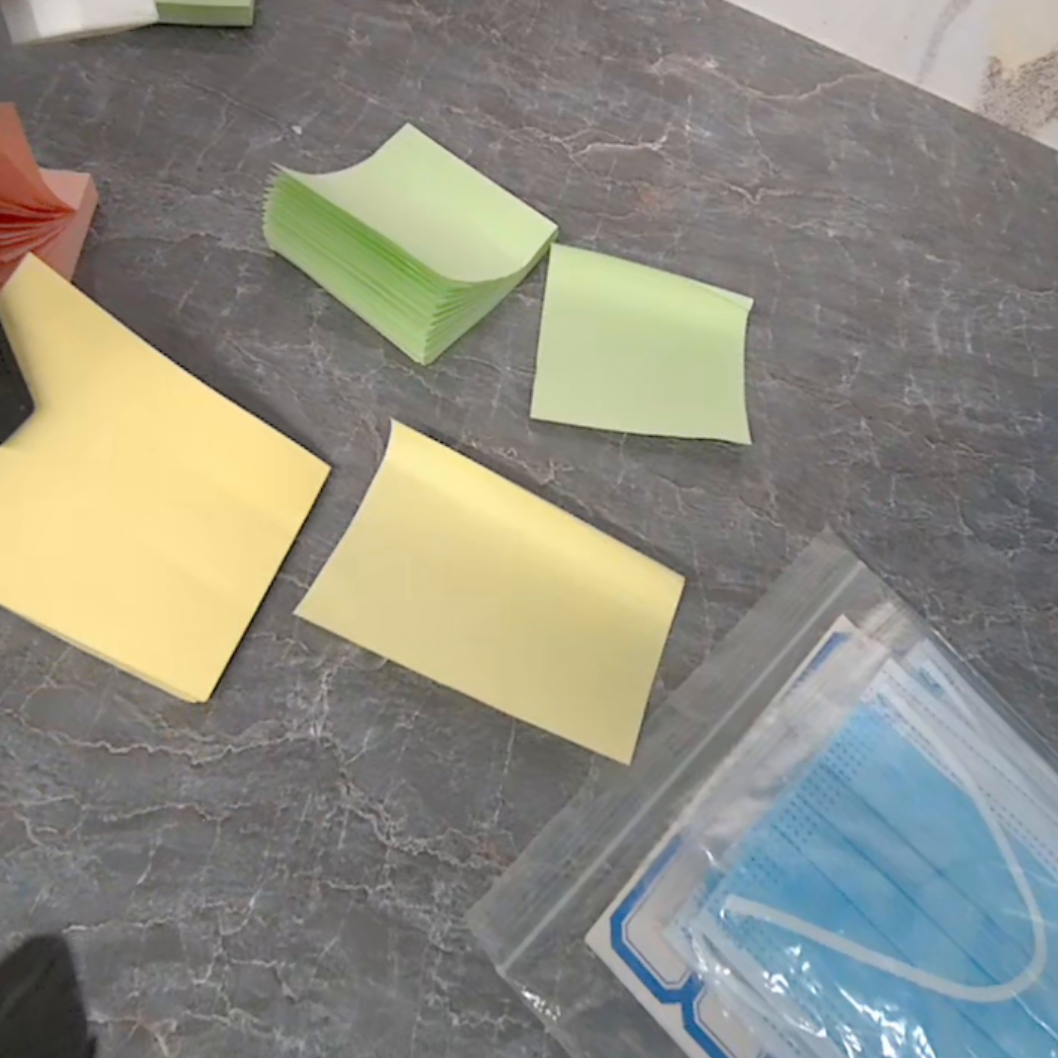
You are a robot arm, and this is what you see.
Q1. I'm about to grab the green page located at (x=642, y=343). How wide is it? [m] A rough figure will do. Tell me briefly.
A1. Around 0.08 metres across.

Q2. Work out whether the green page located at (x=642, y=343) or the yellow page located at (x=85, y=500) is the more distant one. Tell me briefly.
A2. The green page is farther.

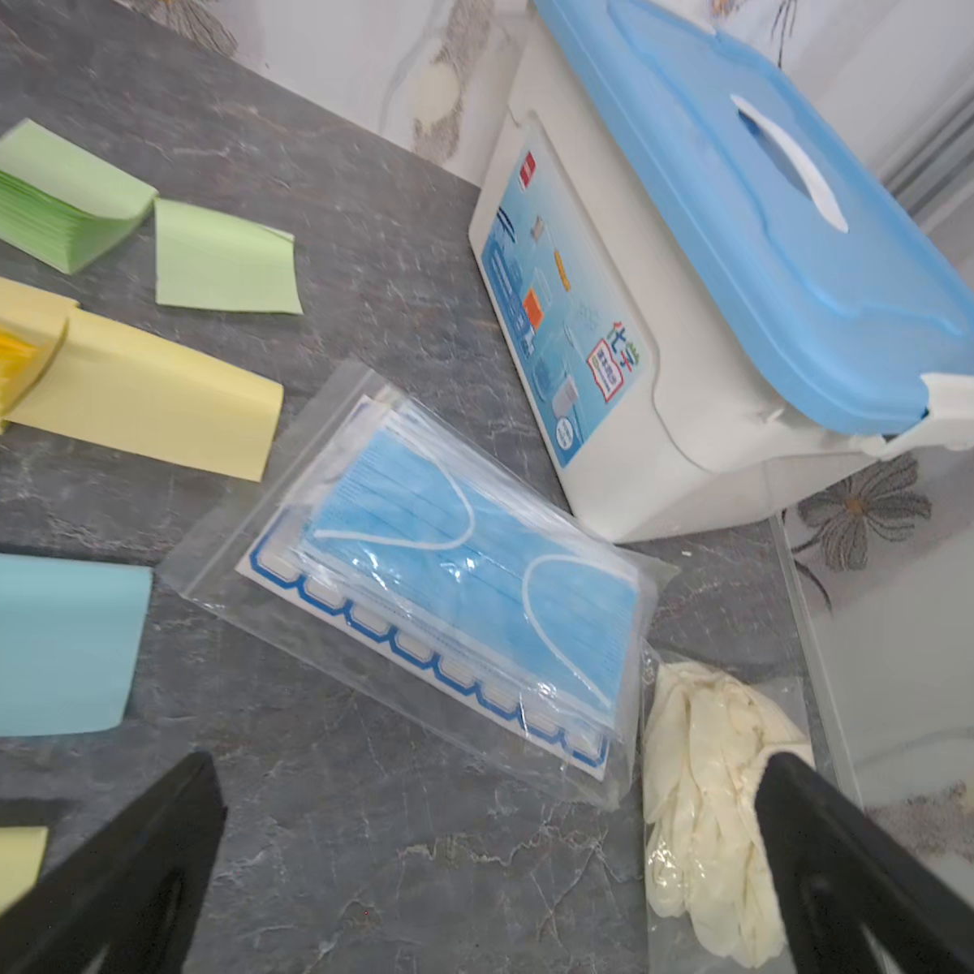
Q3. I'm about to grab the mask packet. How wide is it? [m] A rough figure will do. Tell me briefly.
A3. Around 0.16 metres across.

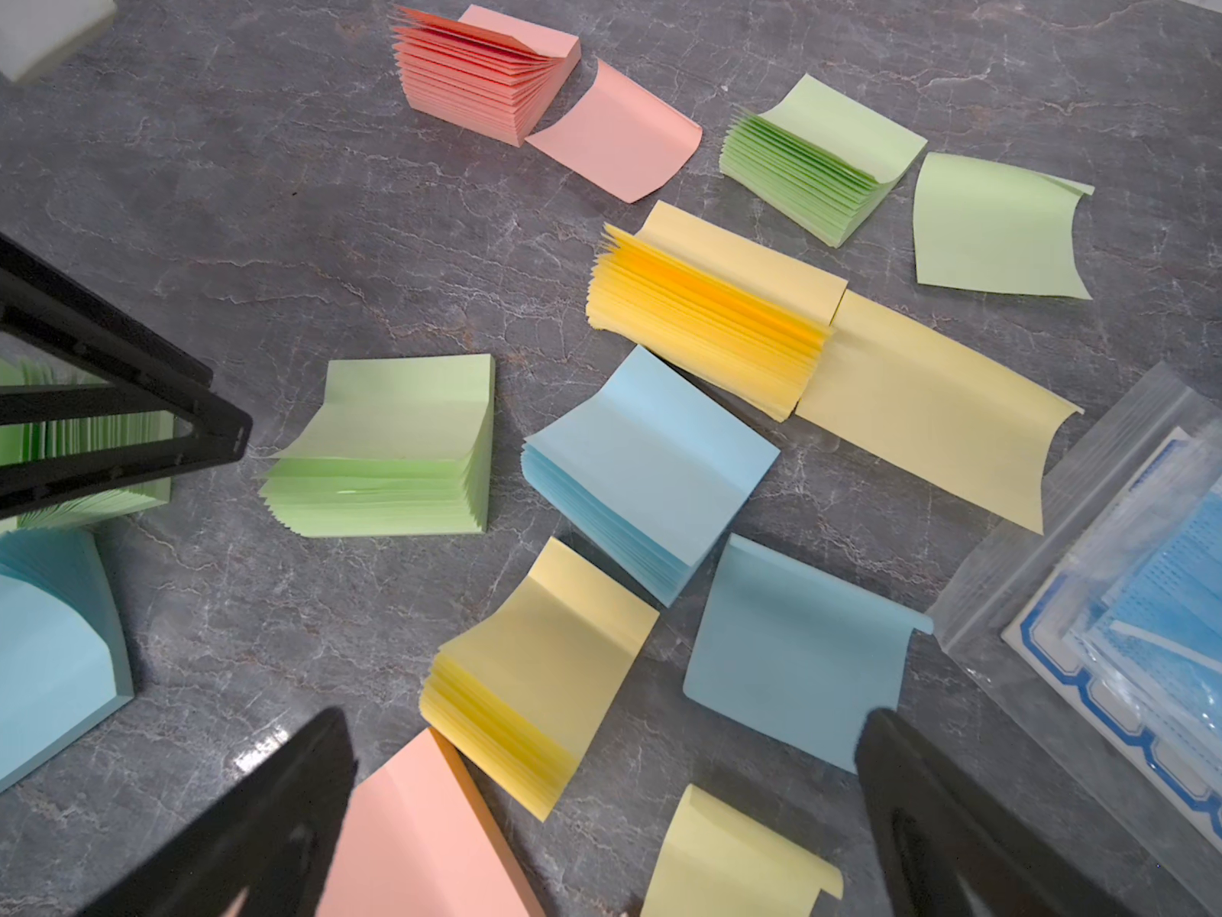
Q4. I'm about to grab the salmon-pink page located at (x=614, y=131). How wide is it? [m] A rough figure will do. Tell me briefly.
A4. Around 0.08 metres across.

